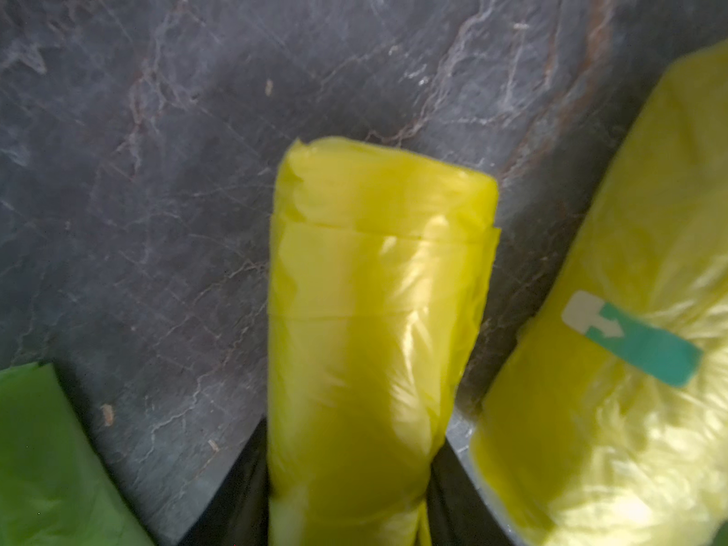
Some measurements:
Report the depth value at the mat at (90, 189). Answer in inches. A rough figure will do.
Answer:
approximately 3 in
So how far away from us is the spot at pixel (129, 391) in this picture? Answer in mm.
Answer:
approximately 105 mm
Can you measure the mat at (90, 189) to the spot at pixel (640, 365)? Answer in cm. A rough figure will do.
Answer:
approximately 15 cm
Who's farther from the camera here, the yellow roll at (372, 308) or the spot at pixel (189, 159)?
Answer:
the spot at pixel (189, 159)
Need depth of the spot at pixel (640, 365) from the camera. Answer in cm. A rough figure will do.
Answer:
approximately 8 cm
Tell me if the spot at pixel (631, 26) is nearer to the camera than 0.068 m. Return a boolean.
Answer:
false
